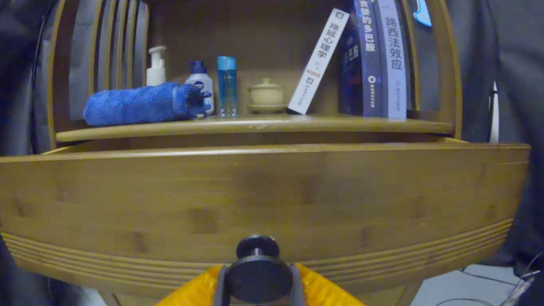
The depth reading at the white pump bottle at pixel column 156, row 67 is 52.1 centimeters.
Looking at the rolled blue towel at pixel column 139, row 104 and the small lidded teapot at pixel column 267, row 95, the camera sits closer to the rolled blue towel.
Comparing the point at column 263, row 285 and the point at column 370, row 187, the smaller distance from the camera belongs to the point at column 263, row 285.
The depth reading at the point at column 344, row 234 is 17.1 centimeters.
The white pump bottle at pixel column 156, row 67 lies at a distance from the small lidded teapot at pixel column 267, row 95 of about 26.3 centimeters.
